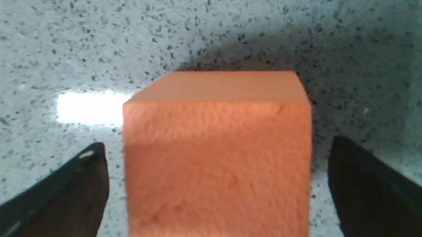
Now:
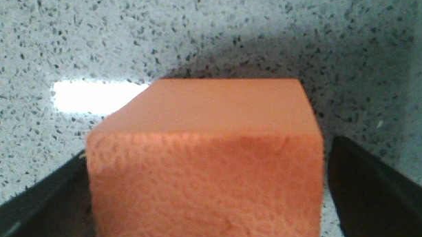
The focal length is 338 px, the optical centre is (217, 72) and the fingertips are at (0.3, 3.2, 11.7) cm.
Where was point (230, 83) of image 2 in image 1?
[236, 73]
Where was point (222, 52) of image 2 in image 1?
[228, 48]
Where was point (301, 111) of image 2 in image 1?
[294, 89]
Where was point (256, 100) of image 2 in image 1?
[258, 84]
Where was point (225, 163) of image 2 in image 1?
[233, 126]
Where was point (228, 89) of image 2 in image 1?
[233, 77]
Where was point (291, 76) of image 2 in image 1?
[288, 69]
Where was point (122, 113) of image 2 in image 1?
[148, 91]
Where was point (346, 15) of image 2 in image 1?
[334, 16]
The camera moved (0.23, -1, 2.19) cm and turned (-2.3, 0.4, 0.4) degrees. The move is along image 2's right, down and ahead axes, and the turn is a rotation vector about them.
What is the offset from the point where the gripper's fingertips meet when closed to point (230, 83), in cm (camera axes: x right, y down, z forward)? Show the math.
Same point in image 1: (236, 73)
Lens distortion: small
Corrected for the turn = (236, 73) rotated by (2.3, -0.4, -0.4) degrees = (234, 59)
Disparity in y = 59 - 83 = -24 px
Pixels from centre = 59 - 72 = -13 px
Depth = (focal length * move down - pixels from centre * move ahead) / disparity = (338 * (-1) - (-13) * 2.19) / (-24) = (-338 - (-28.47)) / (-24) = -309.53 / (-24) = 12.9 cm
Right of the camera = (x - centre x) * depth / focal length = (230 - 217) * 12.9 / 338 = 0.5 cm
Down from the camera = (y - centre y) * depth / focal length = (83 - 72) * 12.9 / 338 = 0.4 cm
From the fingertips = (right, down, depth) - fingertips = (0.5, 0.4, 12.9) - (0.3, 3.2, 11.7) = (0.2, -2.8, 1.2) cm
Is that point where the fingertips would close? no
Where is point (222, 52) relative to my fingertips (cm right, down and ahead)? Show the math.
Same point in image 1: (228, 48)
Lens distortion: small
Corrected for the turn = (228, 48) rotated by (2.3, -0.4, -0.4) degrees = (225, 34)
Disparity in y = 34 - 52 = -18 px
Pixels from centre = 34 - 72 = -38 px
Depth = (focal length * move down - pixels from centre * move ahead) / disparity = (338 * (-1) - (-38) * 2.19) / (-18) = (-338 - (-83.22)) / (-18) = -254.78 / (-18) = 14.2 cm
Right of the camera = (x - centre x) * depth / focal length = (222 - 217) * 14.2 / 338 = 0.2 cm
Down from the camera = (y - centre y) * depth / focal length = (52 - 72) * 14.2 / 338 = -0.8 cm
From the fingertips = (right, down, depth) - fingertips = (0.2, -0.8, 14.2) - (0.3, 3.2, 11.7) = (-0.1, -4.0, 2.5) cm
Is that point where the fingertips would close? no
